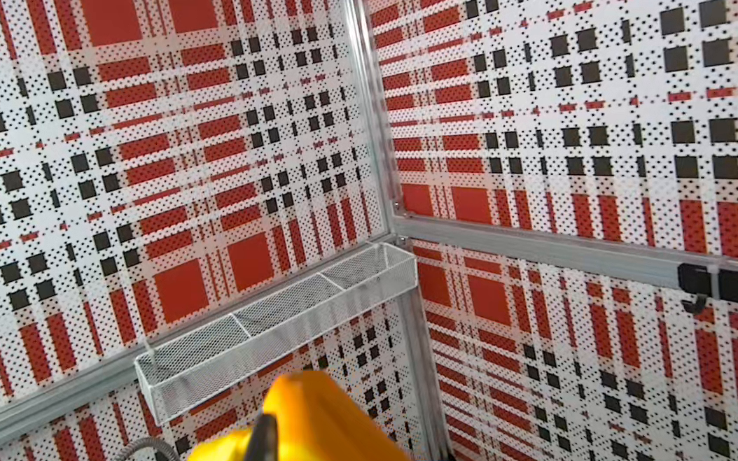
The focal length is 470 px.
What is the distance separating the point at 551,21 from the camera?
0.571 meters

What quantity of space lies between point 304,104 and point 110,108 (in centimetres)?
30.4

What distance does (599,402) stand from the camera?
731 millimetres

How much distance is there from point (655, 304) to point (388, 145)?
0.428 metres

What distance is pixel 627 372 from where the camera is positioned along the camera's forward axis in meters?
0.683

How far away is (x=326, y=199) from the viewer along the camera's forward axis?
2.653ft

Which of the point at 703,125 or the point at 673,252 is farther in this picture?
the point at 673,252

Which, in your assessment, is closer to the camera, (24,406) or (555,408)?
(24,406)

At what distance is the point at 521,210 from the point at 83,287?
1.972 feet

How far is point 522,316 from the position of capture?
0.771 m

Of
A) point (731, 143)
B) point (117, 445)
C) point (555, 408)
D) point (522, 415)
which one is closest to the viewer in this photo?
point (731, 143)

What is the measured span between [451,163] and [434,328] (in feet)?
1.052

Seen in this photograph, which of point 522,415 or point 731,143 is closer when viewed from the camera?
point 731,143

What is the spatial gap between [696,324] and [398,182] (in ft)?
1.446

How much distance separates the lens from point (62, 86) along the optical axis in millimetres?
530

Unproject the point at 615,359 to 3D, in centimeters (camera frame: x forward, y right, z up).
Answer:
(68.5, 30.4, -14.9)

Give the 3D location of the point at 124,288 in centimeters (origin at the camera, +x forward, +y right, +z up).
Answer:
(61.3, -33.8, -7.6)

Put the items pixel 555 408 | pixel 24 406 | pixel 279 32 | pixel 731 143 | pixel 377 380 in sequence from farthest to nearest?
pixel 377 380, pixel 555 408, pixel 279 32, pixel 24 406, pixel 731 143

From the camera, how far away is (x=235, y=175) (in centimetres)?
69.5

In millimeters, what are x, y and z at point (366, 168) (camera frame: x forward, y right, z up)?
(854, -9, 108)

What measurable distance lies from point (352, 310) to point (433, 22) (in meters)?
0.421

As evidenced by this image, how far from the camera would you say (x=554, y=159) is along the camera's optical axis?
24.88 inches

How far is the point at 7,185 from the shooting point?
50.8 centimetres
